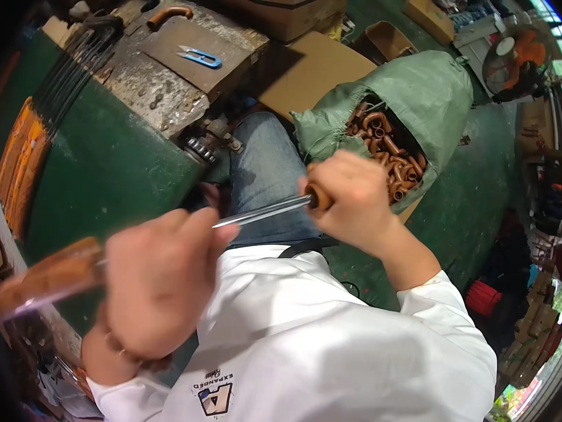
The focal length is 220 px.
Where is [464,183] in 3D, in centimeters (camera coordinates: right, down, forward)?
(165.2, -26.5, 141.6)

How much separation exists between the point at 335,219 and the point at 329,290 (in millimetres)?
157

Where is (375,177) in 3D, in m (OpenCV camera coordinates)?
(0.089, -0.032, 0.188)

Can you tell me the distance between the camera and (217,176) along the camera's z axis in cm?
111.8

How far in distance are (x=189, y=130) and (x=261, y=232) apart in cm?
26.0

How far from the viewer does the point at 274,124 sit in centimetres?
49.8

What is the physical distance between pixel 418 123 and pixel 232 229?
1.983ft

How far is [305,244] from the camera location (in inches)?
18.20

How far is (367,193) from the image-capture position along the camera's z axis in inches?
7.13

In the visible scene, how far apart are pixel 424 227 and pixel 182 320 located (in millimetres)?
1713

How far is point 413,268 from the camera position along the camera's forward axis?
10.59 inches

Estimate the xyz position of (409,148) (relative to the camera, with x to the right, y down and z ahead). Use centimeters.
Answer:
(40.7, -20.3, 58.3)

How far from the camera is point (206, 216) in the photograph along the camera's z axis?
16.3 centimetres

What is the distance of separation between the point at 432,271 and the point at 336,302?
0.549 ft

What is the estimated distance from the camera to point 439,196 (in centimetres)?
139.6

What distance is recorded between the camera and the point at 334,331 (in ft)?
0.749

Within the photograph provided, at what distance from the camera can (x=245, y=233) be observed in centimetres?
46.0

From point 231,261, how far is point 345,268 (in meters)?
1.083
